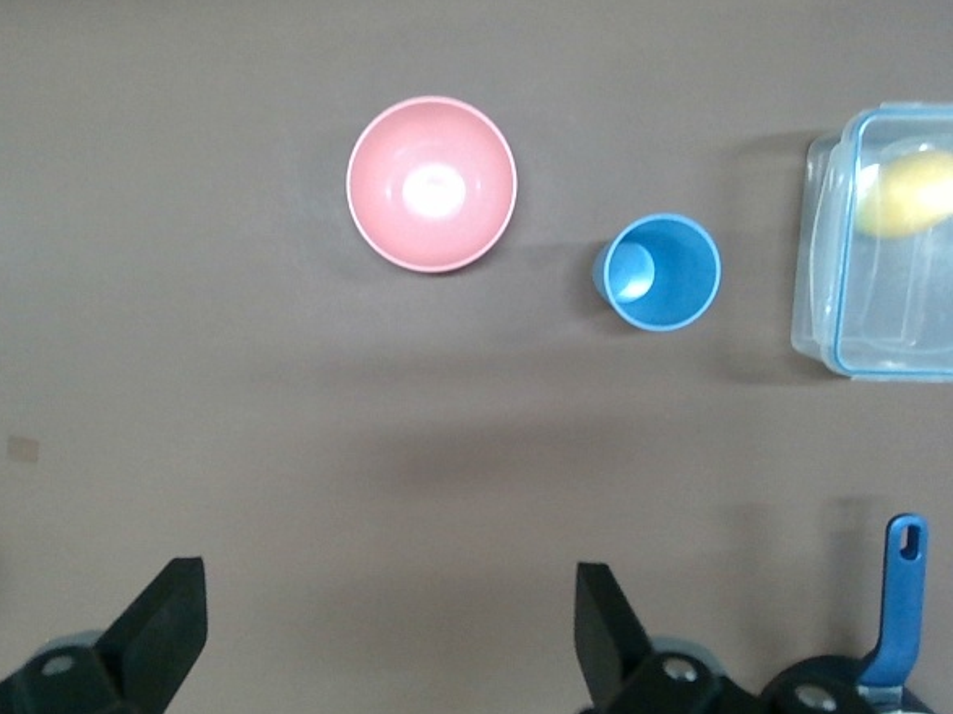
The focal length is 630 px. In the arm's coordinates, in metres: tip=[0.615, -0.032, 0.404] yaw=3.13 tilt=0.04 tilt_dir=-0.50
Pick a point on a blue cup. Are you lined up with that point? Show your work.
Blue cup: at (658, 275)
Where the gripper would land: (438, 369)
Gap right in the image ≈ 0.192 m
Gap up in the image ≈ 0.083 m
Image right, in the arm's axes = (cos(yaw), sin(yaw)) = (cos(3.13), sin(3.13)) = (-1.000, 0.012)
Image up, in the arm's axes = (-sin(yaw), cos(yaw)) = (-0.012, -1.000)
Move = gap right · image right + gap up · image up = 0.192 · (-1.000, 0.012) + 0.083 · (-0.012, -1.000) = (-0.193, -0.081) m
Goal = tip + move = (0.615, -0.032) + (-0.193, -0.081) = (0.422, -0.113) m
Distance to move = √((-0.193)² + (-0.081)²) = 0.209 m
Lined up (within 0.02 m)? 0.209 ≥ 0.02, so no
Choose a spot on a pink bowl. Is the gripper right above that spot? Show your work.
Pink bowl: at (431, 172)
Where the gripper would land: (438, 369)
Gap right in the image ≈ -0.004 m
Gap up in the image ≈ 0.171 m
Image right, in the arm's axes = (cos(yaw), sin(yaw)) = (cos(3.13), sin(3.13)) = (-1.000, 0.012)
Image up, in the arm's axes = (-sin(yaw), cos(yaw)) = (-0.012, -1.000)
Move = gap right · image right + gap up · image up = -0.004 · (-1.000, 0.012) + 0.171 · (-0.012, -1.000) = (0.002, -0.171) m
Goal = tip + move = (0.615, -0.032) + (0.002, -0.171) = (0.617, -0.203) m
Distance to move = √(0.002² + (-0.171)²) = 0.171 m
Lined up (within 0.02 m)? 0.171 ≥ 0.02, so no
